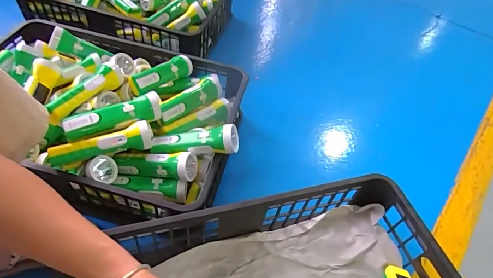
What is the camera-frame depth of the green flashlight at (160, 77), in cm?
72.4
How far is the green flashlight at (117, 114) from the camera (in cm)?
58.1
